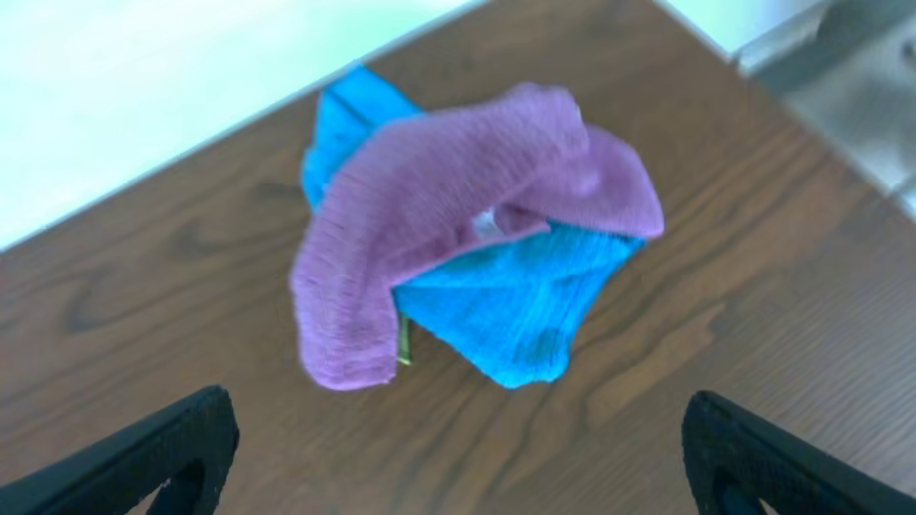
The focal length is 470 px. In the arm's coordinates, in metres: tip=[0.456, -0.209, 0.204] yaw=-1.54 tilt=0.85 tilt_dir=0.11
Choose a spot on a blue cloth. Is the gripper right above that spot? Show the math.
Blue cloth: at (504, 301)
Where the gripper would land: (485, 449)
Gap right in the picture ≈ 0.015 m
Gap up in the picture ≈ 0.085 m
Picture right, in the arm's axes = (cos(yaw), sin(yaw)) = (cos(-1.54), sin(-1.54)) = (0.031, -1.000)
Picture up, in the arm's axes = (-sin(yaw), cos(yaw)) = (1.000, 0.031)
Move = gap right * picture right + gap up * picture up = 0.015 * (0.031, -1.000) + 0.085 * (1.000, 0.031) = (0.085, -0.012) m
Target = tip + move = (0.456, -0.209) + (0.085, -0.012) = (0.541, -0.221) m
Distance to move = sqrt(0.085^2 + (-0.012)^2) = 0.086 m
Lined up (within 0.02 m)? 0.086 >= 0.02, so no
